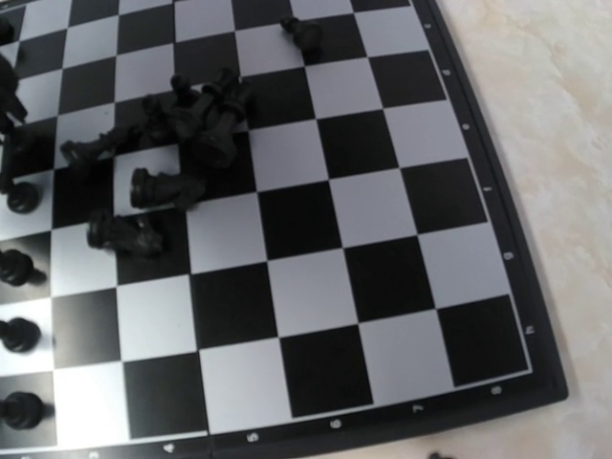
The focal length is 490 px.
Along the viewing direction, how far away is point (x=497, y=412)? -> 17.4 cm
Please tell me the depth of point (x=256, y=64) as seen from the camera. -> 23.4 cm
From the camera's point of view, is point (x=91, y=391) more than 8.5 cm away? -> Yes
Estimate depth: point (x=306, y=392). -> 18.1 cm
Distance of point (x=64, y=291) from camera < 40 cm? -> Yes
